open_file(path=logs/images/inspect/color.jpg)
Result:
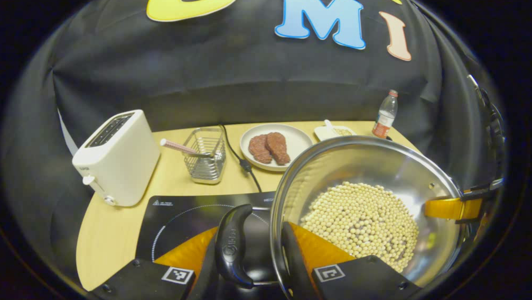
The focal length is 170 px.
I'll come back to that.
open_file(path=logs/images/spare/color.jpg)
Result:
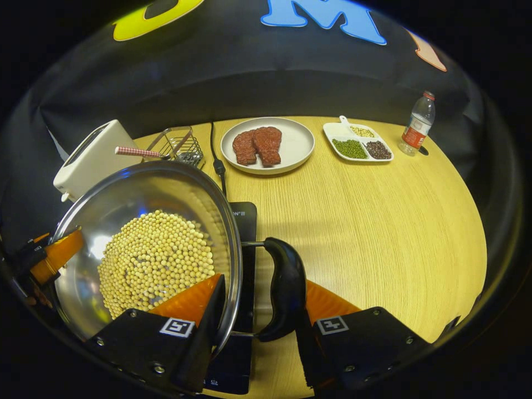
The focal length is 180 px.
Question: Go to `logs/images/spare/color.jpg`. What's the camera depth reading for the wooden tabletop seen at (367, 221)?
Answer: ~0.256 meters.

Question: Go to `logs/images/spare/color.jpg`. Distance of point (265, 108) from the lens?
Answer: ~0.438 meters.

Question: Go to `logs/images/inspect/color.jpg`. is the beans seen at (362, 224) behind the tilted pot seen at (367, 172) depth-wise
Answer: No.

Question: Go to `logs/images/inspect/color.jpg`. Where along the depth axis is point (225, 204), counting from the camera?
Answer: ~0.287 meters.

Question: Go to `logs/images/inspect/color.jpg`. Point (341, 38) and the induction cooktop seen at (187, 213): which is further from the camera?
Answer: Point (341, 38).

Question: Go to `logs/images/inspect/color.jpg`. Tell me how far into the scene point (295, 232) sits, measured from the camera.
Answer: ~0.118 meters.

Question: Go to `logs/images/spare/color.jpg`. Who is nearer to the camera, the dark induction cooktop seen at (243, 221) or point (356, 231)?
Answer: The dark induction cooktop seen at (243, 221).

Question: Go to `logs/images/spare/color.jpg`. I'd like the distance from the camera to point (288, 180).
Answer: ~0.321 meters.

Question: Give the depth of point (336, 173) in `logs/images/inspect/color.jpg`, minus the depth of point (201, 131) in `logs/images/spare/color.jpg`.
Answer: -0.216 meters.

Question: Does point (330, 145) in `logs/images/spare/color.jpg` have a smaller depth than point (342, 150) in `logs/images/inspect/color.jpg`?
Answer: No.

